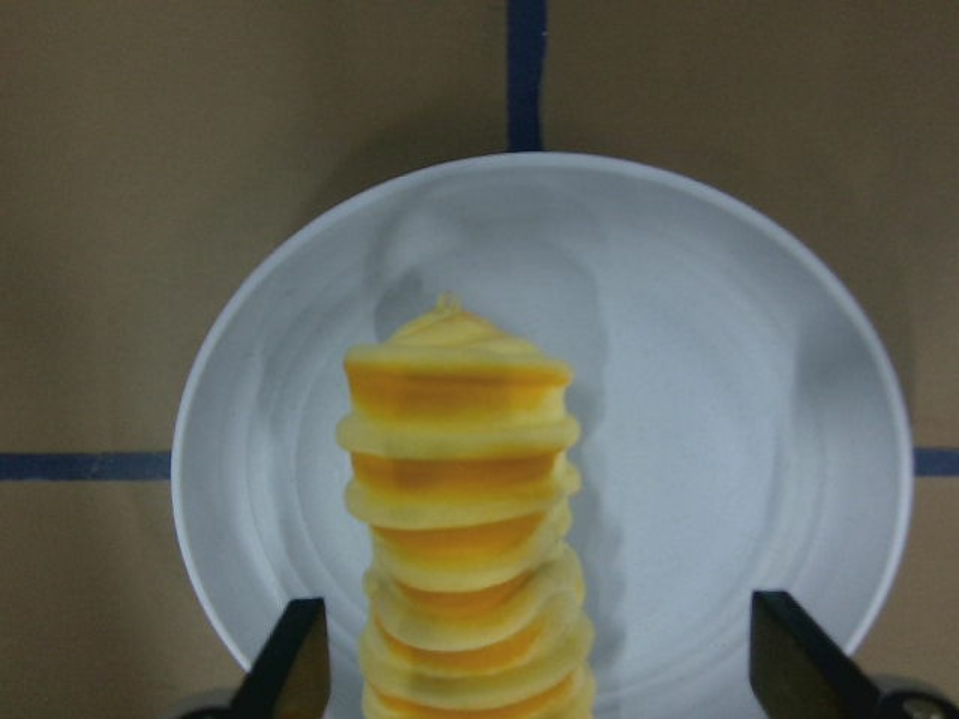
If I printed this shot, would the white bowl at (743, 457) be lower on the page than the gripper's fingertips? no
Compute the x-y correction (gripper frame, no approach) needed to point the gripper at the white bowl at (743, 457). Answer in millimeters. 66 mm to the right, then 23 mm up
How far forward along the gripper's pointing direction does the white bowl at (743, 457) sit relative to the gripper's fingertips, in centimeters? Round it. 5 cm
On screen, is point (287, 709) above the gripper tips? no
